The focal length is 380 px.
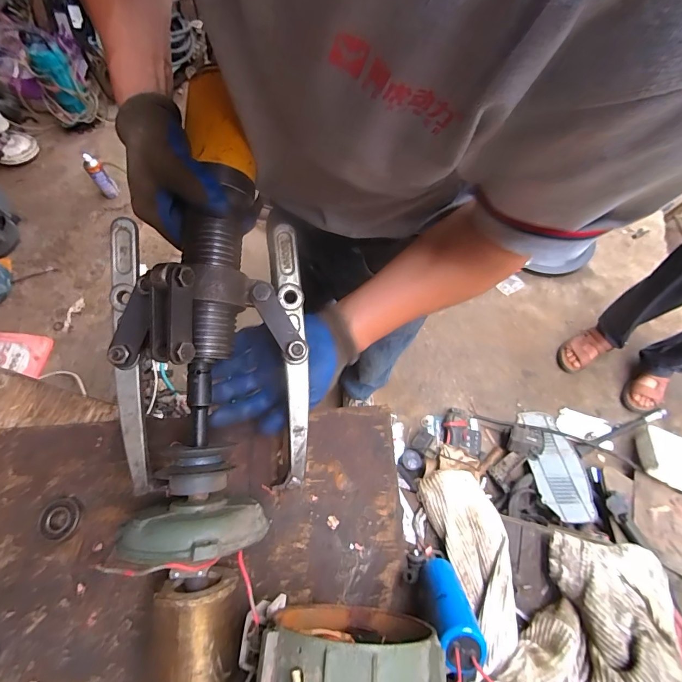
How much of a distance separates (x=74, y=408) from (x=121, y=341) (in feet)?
0.566

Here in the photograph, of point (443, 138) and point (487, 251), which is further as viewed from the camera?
point (487, 251)

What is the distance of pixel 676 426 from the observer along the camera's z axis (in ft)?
4.099

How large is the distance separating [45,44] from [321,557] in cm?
199.5

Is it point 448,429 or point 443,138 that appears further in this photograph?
point 448,429

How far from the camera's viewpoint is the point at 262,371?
1.387 feet

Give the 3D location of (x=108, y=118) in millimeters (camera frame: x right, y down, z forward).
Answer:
(-1049, -1005, 1683)

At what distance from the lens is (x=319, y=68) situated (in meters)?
0.227

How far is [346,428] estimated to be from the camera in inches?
16.71

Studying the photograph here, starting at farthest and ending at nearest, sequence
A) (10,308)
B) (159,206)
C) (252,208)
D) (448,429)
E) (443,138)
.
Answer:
1. (10,308)
2. (448,429)
3. (252,208)
4. (159,206)
5. (443,138)

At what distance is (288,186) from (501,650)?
1.507 ft

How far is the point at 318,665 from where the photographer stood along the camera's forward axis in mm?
232

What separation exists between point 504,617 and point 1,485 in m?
0.509

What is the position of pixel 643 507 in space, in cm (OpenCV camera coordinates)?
(89.5, 49.2, 112.5)

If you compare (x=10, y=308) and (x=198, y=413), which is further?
(x=10, y=308)

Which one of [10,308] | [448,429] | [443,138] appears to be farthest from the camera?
[10,308]

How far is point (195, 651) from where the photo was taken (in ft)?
0.935

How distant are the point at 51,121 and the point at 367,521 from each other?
7.229ft

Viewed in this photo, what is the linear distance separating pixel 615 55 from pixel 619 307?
132.4 cm

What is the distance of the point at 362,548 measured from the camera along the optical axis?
37.4 cm

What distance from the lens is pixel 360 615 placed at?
1.110ft

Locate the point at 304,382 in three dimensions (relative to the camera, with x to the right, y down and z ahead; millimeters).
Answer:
(-35, 40, 367)

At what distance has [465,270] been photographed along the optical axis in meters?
0.375
